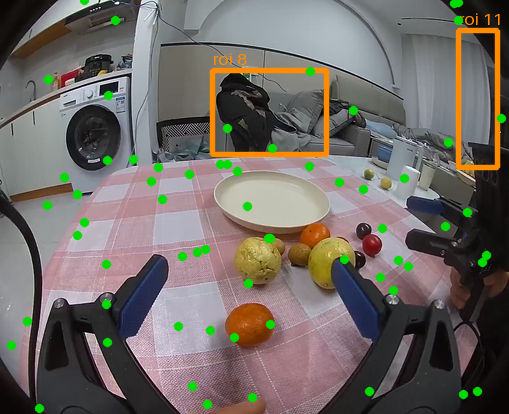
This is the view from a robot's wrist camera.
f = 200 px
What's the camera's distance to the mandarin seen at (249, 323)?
About 121 millimeters.

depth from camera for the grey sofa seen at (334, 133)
About 1599 millimeters.

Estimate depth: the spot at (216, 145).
About 1507 millimeters.

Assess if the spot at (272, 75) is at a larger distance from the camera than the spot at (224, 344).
Yes.

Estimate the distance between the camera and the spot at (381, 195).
About 413 millimeters.

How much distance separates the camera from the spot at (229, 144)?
About 1169 millimeters.

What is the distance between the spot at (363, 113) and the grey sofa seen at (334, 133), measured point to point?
About 1069 millimeters.

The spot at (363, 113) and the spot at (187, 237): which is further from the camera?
The spot at (363, 113).

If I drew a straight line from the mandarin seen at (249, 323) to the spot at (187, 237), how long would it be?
About 160 millimeters.

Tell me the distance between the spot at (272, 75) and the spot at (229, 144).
About 1135 millimeters.

